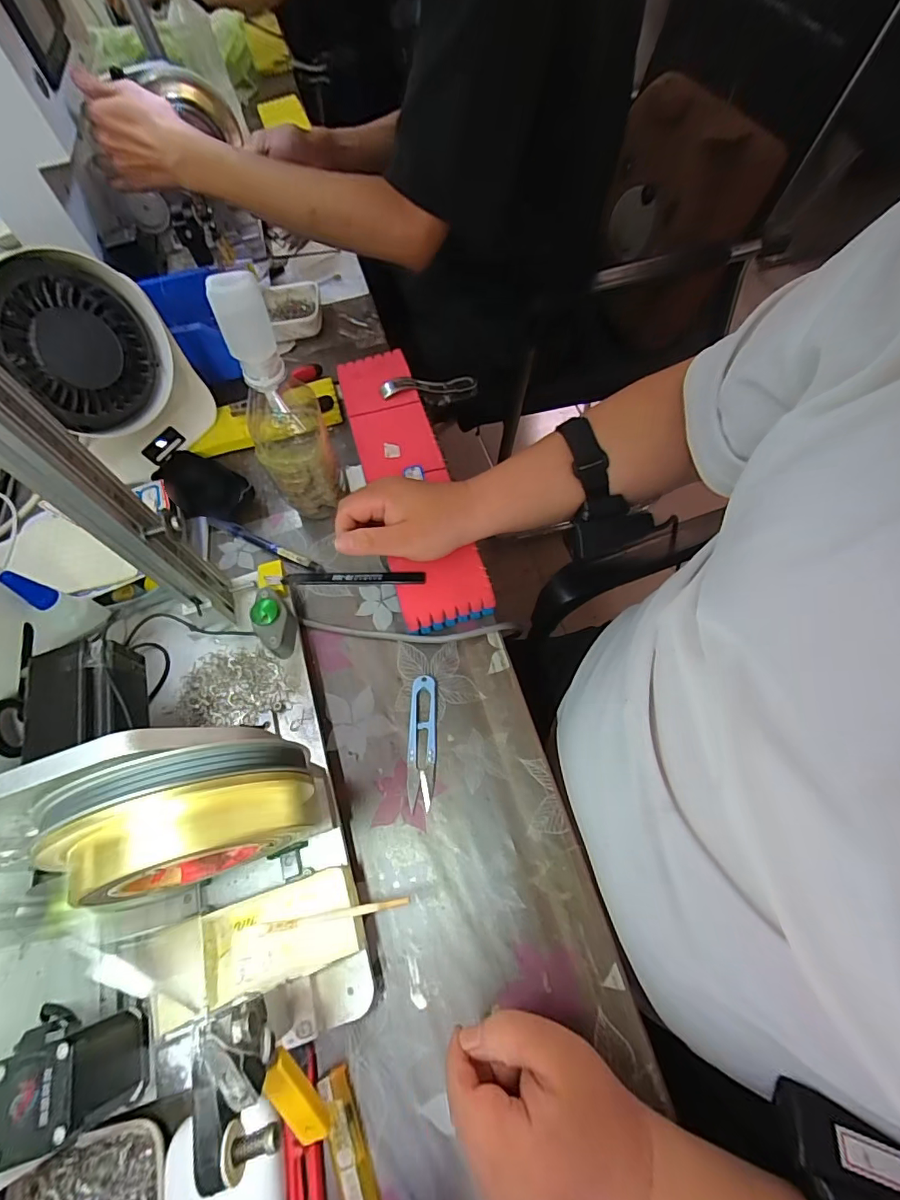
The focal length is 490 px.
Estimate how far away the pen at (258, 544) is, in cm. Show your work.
Edges: (207, 517), (320, 571)
Actual span parallel to the image plane ≈ 12.4 cm
Apparent span = √((320 - 207)² + (571 - 517)²) = 125 px
Distance from the camera = focal length × actual span / apparent span = 490 × 12.4 / 125 = 48.6 cm
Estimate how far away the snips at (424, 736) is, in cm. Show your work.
Edges: (426, 675), (424, 810)
Actual span parallel to the image plane ≈ 10.8 cm
Apparent span = √((426 - 424)² + (810 - 675)²) = 135 px
Distance from the camera = focal length × actual span / apparent span = 490 × 10.8 / 135 = 39.2 cm
